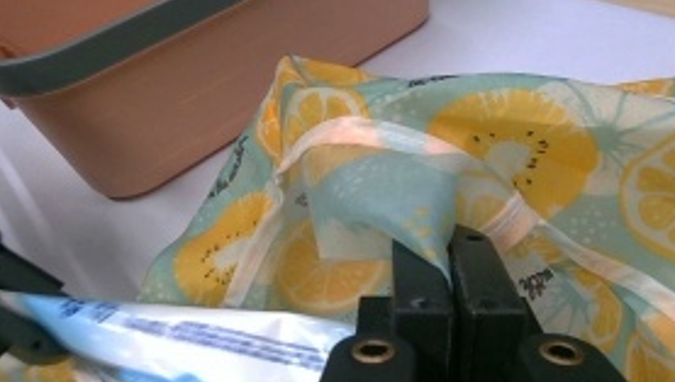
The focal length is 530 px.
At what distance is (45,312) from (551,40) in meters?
0.32

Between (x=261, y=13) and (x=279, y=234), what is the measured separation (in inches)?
5.76

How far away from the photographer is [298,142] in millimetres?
164

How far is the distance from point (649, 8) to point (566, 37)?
85 mm

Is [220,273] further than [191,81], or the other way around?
[191,81]

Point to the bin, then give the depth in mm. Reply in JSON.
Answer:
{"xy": [169, 45], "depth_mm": 256}

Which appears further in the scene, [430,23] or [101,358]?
[430,23]

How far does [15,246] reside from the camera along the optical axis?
290 mm

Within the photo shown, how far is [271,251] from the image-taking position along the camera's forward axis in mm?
181

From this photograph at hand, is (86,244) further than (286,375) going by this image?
Yes

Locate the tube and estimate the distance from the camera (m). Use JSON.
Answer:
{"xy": [196, 356], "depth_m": 0.171}

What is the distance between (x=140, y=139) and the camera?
0.898 ft

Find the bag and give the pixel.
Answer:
(547, 164)

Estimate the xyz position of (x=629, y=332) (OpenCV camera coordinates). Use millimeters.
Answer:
(89, 43, 151)

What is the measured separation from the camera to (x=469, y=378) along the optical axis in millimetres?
77

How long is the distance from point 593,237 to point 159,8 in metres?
0.20

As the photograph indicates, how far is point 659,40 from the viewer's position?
0.32 meters

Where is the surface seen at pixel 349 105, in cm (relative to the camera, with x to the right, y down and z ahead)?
(0.4, -2.3, 14.9)

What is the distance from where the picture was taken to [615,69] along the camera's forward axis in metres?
0.31

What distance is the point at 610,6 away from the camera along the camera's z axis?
0.36 m
